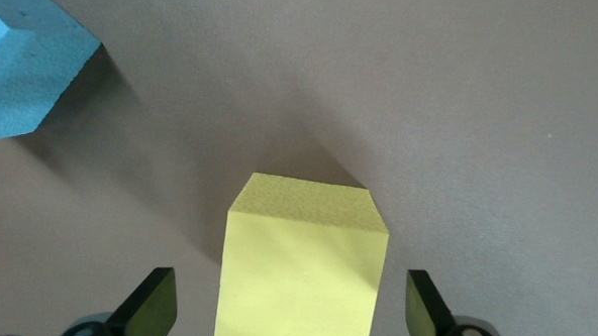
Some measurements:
Starting a slow upward pan at the bottom of the picture, which would a viewer see before the other: the yellow foam-like cube seen at (306,242) or the light blue block seen at (39,47)?

The yellow foam-like cube

After a horizontal flip of the image, would the light blue block seen at (39,47) sit on the left side of the yellow foam-like cube seen at (306,242)?

No

